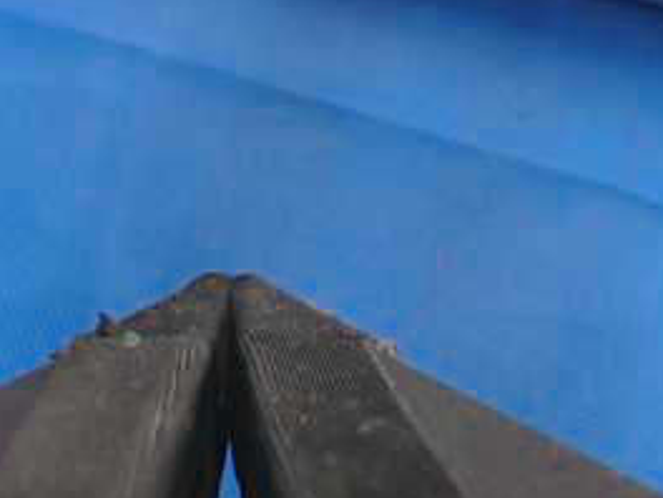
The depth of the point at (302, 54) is 308 mm.
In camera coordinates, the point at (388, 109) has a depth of 300 mm.
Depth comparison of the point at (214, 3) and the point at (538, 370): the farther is the point at (214, 3).
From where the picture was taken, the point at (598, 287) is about 278 mm away.
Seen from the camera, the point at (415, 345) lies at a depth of 266 mm.
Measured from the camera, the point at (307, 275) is 273 mm away.
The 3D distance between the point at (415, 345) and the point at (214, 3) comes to 89 mm.
